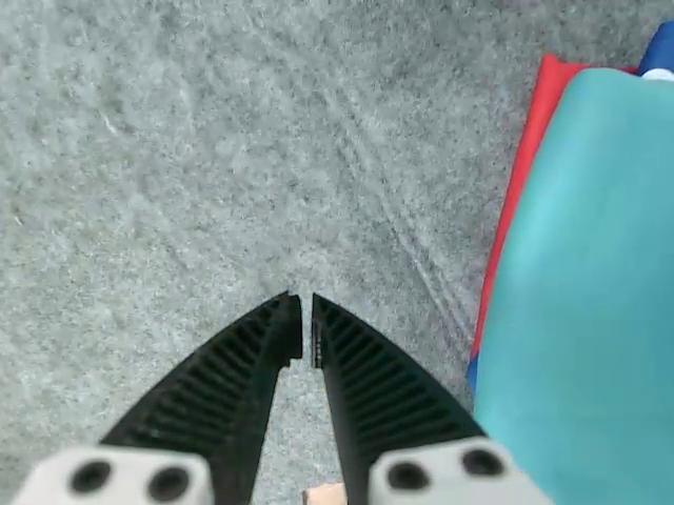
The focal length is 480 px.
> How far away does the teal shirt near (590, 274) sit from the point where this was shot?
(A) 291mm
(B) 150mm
B
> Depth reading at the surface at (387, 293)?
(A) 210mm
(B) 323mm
A
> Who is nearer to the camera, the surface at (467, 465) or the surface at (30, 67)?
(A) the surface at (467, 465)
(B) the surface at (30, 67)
A
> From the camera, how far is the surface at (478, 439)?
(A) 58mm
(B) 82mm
B
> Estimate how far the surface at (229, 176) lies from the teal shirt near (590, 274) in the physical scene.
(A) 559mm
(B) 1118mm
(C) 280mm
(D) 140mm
D
